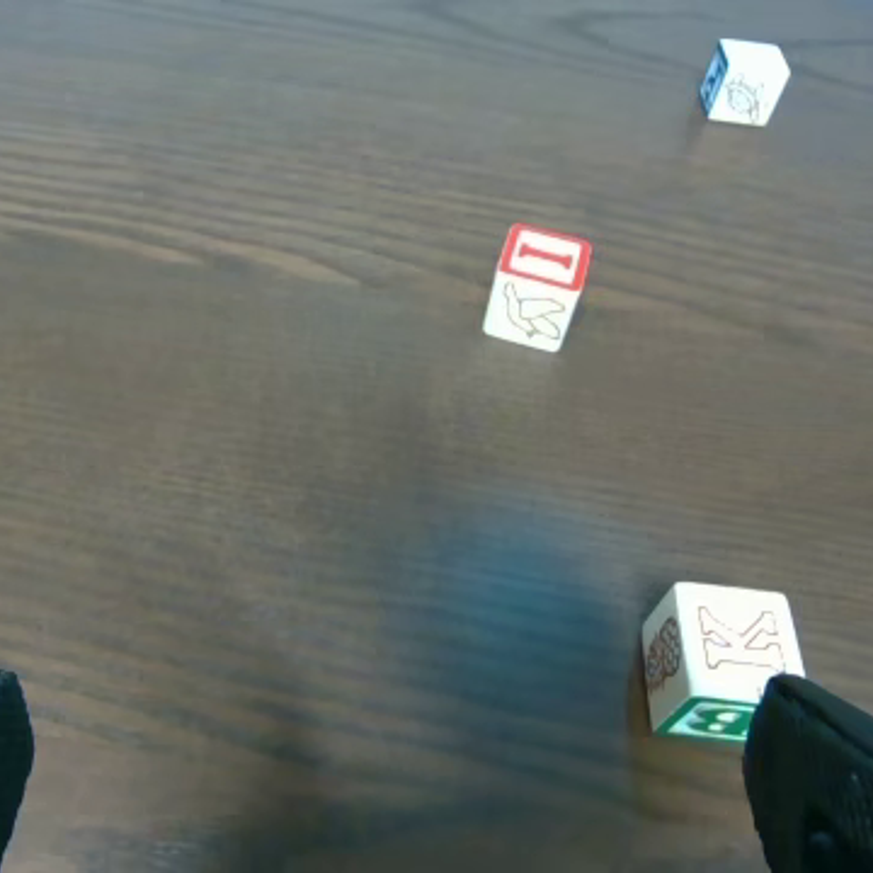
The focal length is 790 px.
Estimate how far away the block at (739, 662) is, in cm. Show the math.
Real span ≈ 3.8 cm
Endpoints: (646, 662), (801, 662)
Span in pixels = 801 - 646 = 155 px
Depth = focal length · real span / span in pixels = 790 · 3.8 / 155 = 19.4 cm
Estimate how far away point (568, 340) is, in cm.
30.0
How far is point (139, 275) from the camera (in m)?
0.306
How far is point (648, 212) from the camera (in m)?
0.354
